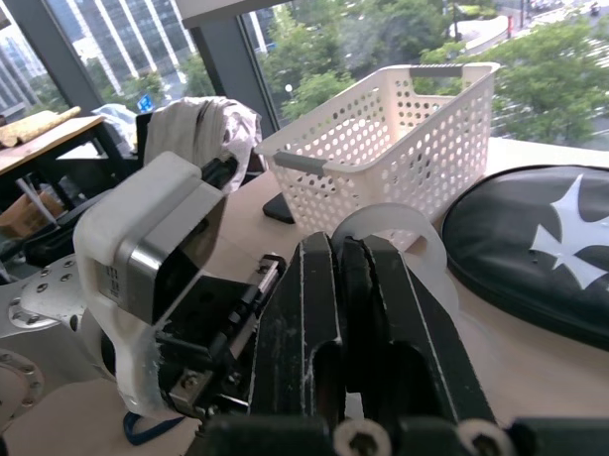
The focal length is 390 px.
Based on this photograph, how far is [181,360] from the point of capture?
152 millimetres

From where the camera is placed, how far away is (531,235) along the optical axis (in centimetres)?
35.4

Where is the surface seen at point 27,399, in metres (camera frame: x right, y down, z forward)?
(-0.136, 0.084, 0.187)

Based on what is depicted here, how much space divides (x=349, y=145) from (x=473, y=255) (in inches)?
8.46

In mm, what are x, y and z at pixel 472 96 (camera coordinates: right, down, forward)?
(162, -127, 382)

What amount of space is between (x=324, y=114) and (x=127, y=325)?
389 mm

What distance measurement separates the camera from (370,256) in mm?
80

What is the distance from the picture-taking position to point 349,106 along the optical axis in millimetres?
497

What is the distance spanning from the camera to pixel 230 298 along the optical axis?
16.2cm

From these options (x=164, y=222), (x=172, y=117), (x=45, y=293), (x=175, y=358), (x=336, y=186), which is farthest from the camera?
(x=172, y=117)

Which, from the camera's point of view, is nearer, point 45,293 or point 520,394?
point 45,293

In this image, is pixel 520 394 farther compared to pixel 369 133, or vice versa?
pixel 369 133

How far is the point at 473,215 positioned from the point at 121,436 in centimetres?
38.8

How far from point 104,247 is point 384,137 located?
18.11 inches

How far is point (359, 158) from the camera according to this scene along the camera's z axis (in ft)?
1.690

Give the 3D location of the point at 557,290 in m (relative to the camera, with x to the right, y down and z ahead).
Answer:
(0.192, 0.048, 0.301)

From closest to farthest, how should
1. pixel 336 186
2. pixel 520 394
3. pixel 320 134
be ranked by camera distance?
pixel 520 394 → pixel 336 186 → pixel 320 134

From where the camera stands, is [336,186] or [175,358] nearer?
[175,358]

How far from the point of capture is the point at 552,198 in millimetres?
383

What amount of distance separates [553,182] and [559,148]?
107mm

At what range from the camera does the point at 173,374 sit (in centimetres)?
15.3

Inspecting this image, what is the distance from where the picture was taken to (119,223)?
0.371ft

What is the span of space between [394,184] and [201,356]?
24.7cm
